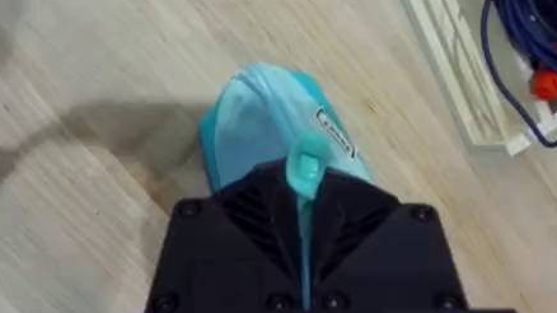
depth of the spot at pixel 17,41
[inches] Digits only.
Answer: 10
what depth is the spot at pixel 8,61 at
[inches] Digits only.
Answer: 10
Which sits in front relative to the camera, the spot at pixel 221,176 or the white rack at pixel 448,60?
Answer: spot at pixel 221,176
